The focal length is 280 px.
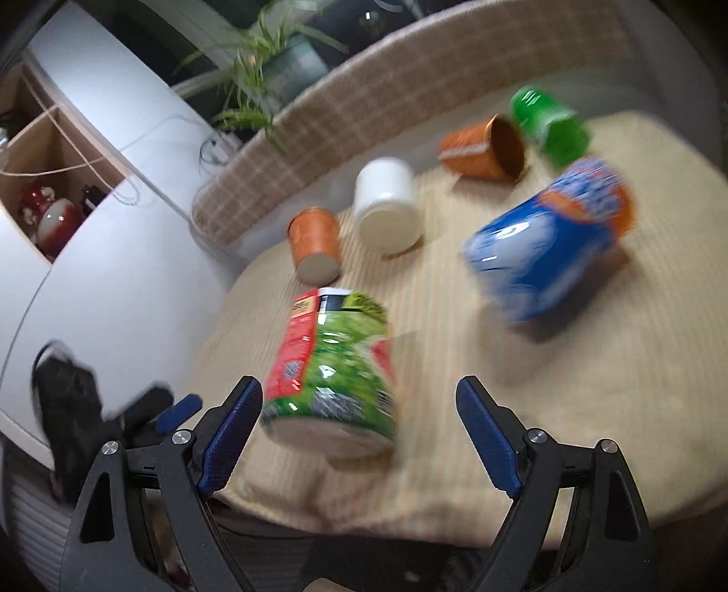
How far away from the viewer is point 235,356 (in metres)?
0.38

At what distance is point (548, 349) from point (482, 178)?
0.20m

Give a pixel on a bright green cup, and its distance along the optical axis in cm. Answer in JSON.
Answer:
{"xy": [551, 122], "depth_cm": 17.1}

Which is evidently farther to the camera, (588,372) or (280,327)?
(280,327)

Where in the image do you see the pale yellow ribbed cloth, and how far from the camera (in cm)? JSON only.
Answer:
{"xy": [569, 363], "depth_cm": 12.7}

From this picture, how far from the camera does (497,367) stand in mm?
157

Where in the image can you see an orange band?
(565, 203)

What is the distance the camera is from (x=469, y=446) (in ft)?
0.46

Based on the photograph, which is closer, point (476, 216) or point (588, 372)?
point (588, 372)

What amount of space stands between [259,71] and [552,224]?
43.2 centimetres

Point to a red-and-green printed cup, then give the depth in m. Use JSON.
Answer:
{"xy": [331, 373], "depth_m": 0.137}

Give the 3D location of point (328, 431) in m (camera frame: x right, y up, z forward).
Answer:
(-0.015, -0.065, 0.129)

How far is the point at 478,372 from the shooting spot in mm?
164

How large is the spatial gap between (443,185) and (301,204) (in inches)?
11.10

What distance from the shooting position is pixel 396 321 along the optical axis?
0.23 m

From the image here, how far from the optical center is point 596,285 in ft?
0.45

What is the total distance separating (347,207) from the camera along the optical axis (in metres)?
0.48

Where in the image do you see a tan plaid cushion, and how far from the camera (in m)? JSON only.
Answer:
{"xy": [364, 118], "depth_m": 0.342}

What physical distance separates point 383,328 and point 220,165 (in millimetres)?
709

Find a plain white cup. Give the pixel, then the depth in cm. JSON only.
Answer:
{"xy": [387, 210], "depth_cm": 24.1}

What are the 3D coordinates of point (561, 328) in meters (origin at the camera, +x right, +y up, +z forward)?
(0.127, -0.016, 0.142)

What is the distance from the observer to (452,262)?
23.4 cm

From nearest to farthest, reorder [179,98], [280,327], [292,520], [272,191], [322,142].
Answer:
[292,520] < [280,327] < [322,142] < [272,191] < [179,98]
